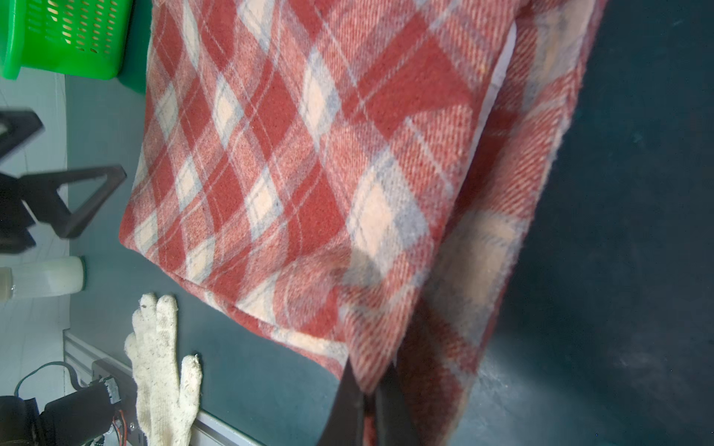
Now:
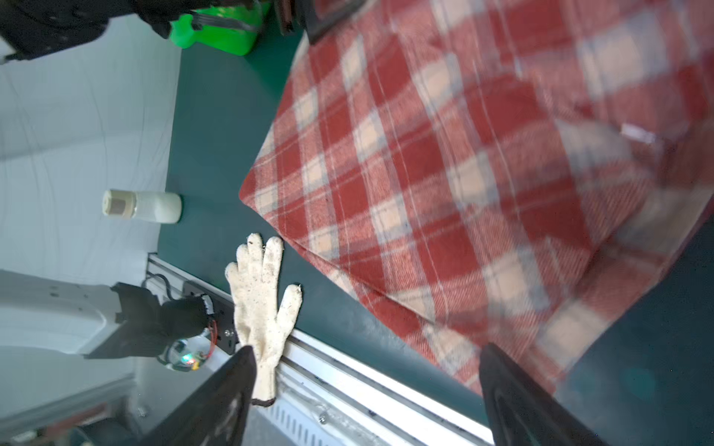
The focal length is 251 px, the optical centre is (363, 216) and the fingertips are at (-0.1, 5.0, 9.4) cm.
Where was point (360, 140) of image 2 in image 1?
[219, 121]
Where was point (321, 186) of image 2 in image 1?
[195, 194]
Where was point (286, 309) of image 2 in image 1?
[184, 389]
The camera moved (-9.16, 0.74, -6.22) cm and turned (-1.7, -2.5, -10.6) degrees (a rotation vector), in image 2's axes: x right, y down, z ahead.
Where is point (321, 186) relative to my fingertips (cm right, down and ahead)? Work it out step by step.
In image 1: (195, 194)
Lens distortion: small
Corrected for the turn = (195, 194) rotated by (1.7, 2.5, 10.6) degrees = (217, 158)
Shift in x = 217 - 321 = -104 px
Pixels from centre = 217 - 363 = -146 px
Depth = (focal length · move right - pixels from centre · move ahead) / shift = (251 · (-9.16) - (-146) · (-6.22)) / (-104) = (-2299.16 - 908.12) / (-104) = -3207.28 / (-104) = 30.8 cm
Right of the camera ≈ -5.2 cm
Down from the camera ≈ -3.5 cm
From the fingertips = (right, down, depth) - fingertips = (-5.2, -3.5, 30.8) - (-0.1, 5.0, 9.4) = (-5.1, -8.5, 21.4) cm
Between the fingers? no
